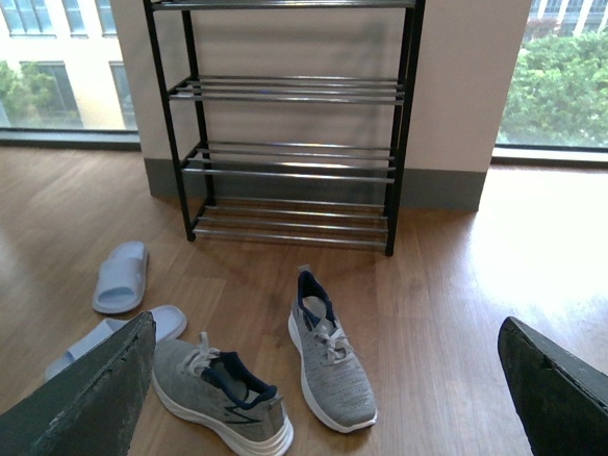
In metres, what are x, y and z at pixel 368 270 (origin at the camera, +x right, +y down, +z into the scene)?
(0.142, 0.094, 0.925)

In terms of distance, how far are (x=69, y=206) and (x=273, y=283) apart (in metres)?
0.688

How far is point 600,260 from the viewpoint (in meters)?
0.959

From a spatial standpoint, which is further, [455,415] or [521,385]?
[455,415]

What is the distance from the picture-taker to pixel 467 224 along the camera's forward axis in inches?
43.01

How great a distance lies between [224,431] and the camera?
22.86 inches

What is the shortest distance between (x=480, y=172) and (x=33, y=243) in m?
1.157

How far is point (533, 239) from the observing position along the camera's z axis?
102.8cm

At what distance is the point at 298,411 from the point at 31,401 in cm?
63.1

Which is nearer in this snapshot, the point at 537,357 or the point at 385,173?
the point at 537,357

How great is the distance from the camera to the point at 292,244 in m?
1.011

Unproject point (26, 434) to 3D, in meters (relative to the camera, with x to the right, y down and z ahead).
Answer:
(-0.042, 0.031, 0.060)

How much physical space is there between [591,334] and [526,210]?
0.460 meters

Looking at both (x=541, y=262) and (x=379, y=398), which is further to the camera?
(x=541, y=262)

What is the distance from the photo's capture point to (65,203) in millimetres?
1179

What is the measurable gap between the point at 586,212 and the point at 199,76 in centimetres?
109.1

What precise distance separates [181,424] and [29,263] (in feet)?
1.972

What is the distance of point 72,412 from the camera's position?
0.215 feet

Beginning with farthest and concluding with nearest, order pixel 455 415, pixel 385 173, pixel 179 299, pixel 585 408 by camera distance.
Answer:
pixel 385 173, pixel 179 299, pixel 455 415, pixel 585 408

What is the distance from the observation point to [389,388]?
0.673 m

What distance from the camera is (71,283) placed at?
88.9 centimetres

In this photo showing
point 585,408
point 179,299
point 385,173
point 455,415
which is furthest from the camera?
point 385,173

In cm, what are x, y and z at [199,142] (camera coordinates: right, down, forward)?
(-29.0, -23.7, 114.2)
